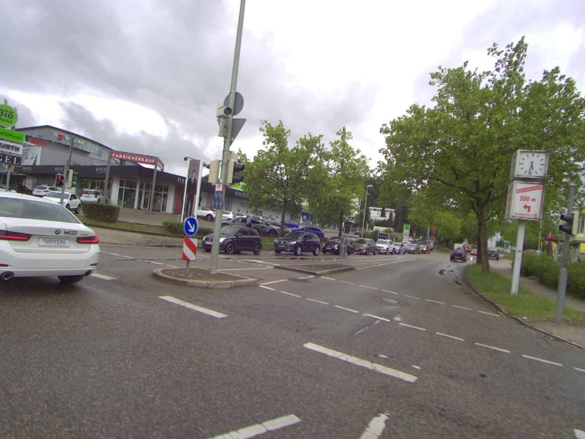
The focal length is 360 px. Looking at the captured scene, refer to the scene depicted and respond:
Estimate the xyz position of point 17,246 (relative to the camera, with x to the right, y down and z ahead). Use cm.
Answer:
(-362, 34, 480)

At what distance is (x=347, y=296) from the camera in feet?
30.2

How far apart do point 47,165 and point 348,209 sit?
52048 millimetres

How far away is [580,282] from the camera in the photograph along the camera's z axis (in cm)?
1462

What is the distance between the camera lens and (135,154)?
37.6 meters

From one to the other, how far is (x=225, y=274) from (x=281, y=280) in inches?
78.5

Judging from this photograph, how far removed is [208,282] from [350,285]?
17.7ft

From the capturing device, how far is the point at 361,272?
1643 centimetres

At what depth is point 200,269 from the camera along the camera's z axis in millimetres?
9659

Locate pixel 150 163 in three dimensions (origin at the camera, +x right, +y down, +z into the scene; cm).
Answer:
(-1472, -559, 3794)

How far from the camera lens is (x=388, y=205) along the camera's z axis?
76.8ft

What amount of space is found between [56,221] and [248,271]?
6270 millimetres

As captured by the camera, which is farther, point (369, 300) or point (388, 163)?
point (388, 163)

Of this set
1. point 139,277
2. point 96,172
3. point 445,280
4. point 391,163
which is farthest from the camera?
point 96,172

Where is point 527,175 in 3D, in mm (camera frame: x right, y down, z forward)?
(8598, -1552, 13120)

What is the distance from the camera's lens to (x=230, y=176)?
28.9 feet

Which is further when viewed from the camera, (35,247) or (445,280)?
(445,280)

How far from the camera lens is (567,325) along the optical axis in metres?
9.06

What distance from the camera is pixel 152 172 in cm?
3984

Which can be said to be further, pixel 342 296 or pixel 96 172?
pixel 96 172

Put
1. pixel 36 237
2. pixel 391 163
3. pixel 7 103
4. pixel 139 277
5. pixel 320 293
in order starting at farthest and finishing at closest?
pixel 7 103 > pixel 391 163 > pixel 320 293 > pixel 139 277 > pixel 36 237

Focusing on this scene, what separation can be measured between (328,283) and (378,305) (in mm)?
2569

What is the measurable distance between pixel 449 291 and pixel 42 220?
13.4 m
